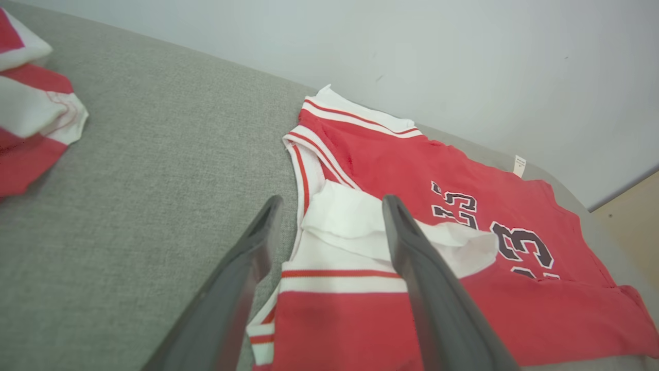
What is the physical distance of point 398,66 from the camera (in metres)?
0.478

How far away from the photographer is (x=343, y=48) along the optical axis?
0.438 meters

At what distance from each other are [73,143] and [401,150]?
27.5cm

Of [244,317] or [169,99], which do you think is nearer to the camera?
[244,317]

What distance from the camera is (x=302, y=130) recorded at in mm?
225

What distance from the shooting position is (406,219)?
0.298 ft

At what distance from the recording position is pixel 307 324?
128 mm

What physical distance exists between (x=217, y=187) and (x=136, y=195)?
0.044 m

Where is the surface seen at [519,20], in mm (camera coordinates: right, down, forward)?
(359, -334, 448)

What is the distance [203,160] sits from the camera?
0.559ft

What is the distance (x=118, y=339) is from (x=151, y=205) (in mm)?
68

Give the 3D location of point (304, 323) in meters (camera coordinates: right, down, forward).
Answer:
(-0.014, 0.066, 0.127)

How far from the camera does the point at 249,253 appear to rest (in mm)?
78

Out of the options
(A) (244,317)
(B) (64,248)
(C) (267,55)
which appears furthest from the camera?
(C) (267,55)

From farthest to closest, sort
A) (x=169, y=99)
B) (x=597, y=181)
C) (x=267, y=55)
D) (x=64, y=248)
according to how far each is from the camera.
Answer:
(x=597, y=181), (x=267, y=55), (x=169, y=99), (x=64, y=248)

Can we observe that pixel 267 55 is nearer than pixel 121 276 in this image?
No

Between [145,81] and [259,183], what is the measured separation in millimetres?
137

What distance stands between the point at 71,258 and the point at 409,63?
541mm

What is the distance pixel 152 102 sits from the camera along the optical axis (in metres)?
0.186

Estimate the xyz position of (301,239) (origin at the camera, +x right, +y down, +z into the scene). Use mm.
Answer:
(-18, 28, 157)

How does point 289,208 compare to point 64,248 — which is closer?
point 64,248

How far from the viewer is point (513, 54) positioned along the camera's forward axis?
497 millimetres

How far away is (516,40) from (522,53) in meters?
0.036
